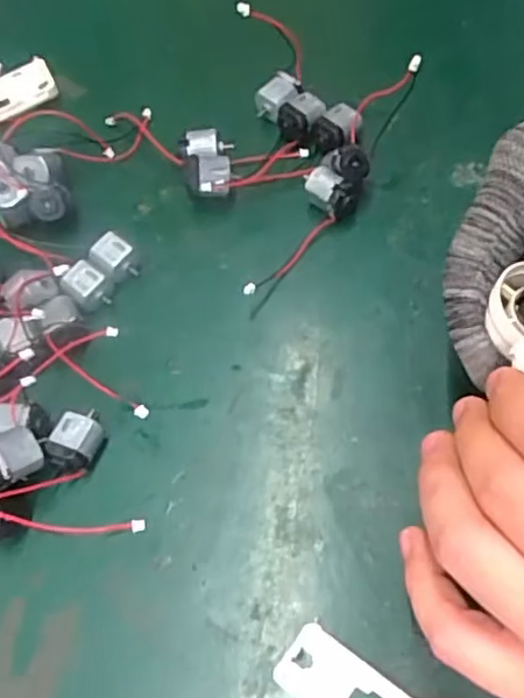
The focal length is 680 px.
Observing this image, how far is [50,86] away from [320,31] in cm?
15.8

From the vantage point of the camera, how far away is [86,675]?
0.258m

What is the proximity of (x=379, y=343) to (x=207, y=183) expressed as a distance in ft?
0.386

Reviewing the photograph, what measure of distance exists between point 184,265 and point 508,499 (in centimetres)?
21.5

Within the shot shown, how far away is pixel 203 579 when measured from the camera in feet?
0.892

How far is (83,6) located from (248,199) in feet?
0.644

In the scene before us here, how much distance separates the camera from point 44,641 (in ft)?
0.866

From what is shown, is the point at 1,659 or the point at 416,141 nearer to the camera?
the point at 1,659

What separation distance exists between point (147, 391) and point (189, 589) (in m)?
0.092

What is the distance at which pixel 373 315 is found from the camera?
0.324 metres

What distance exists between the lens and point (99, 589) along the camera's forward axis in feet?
0.898

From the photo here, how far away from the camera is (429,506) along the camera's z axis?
0.209m

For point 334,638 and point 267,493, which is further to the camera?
point 267,493

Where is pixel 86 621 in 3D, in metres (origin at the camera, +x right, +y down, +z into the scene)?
(-0.070, 0.109, 0.268)

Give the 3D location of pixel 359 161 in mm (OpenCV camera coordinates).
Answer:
(49, -92, 340)

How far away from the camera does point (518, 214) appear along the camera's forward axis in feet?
0.818

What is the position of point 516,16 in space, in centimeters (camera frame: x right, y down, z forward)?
(15.3, -19.8, 41.3)

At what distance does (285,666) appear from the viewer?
0.248m

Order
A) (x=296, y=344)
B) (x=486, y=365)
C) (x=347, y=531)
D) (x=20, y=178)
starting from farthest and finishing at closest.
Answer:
1. (x=20, y=178)
2. (x=296, y=344)
3. (x=347, y=531)
4. (x=486, y=365)

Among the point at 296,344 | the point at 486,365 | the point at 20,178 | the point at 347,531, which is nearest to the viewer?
the point at 486,365

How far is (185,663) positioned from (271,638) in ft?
0.114

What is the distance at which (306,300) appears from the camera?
0.330m

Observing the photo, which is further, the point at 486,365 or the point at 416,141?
the point at 416,141
